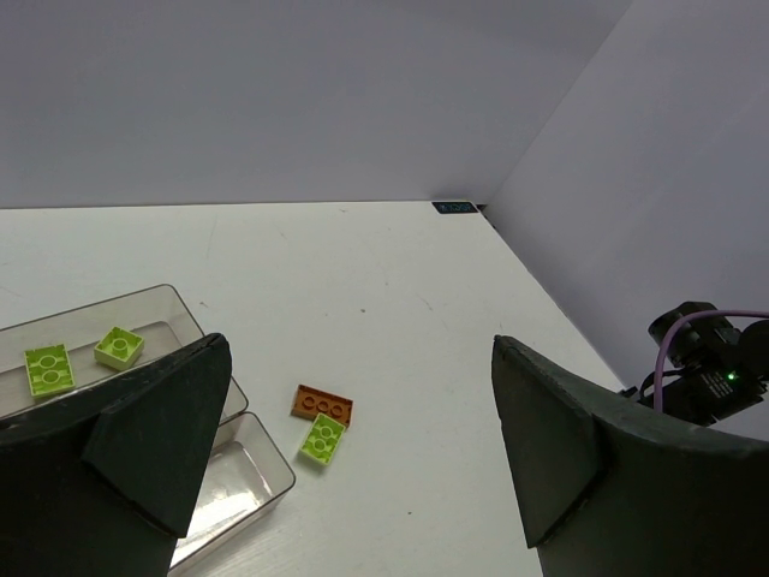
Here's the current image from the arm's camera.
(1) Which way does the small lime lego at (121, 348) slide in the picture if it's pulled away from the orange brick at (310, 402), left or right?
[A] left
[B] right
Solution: [A]
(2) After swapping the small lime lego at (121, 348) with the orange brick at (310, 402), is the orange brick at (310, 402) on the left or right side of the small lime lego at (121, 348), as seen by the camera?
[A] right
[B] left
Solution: [B]
